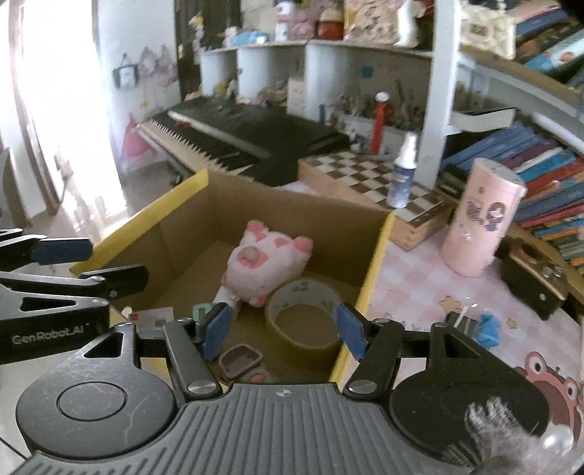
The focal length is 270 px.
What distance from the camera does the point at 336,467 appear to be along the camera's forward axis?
33 mm

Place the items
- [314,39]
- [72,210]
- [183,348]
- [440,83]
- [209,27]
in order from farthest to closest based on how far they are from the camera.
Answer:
[72,210]
[209,27]
[314,39]
[440,83]
[183,348]

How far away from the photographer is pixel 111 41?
1.466m

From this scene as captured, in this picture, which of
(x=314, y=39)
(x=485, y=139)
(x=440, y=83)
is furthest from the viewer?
(x=314, y=39)

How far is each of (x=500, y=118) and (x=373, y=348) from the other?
49.1cm

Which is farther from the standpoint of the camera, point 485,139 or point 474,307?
point 485,139

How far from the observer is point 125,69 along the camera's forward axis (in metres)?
1.662

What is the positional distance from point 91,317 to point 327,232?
0.254 meters

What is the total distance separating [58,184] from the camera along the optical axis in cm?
215.4

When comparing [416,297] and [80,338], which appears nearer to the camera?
[80,338]

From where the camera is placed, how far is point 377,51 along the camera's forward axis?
0.671m

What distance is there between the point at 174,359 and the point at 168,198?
255mm

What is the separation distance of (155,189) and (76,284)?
2266 millimetres

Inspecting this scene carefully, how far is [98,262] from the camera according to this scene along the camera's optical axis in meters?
0.216

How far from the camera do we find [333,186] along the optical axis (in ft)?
1.576

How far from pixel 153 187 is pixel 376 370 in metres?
2.399

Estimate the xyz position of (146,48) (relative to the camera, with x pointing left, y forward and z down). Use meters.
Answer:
(1.178, 1.693, -1.675)

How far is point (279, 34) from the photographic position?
26.99 inches

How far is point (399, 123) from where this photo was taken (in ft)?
2.035

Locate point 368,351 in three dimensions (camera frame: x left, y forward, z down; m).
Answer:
(-0.025, 0.072, 0.032)

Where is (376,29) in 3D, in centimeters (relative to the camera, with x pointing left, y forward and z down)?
(-17.9, 37.7, -40.3)

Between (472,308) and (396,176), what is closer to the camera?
(472,308)

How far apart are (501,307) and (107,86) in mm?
2688
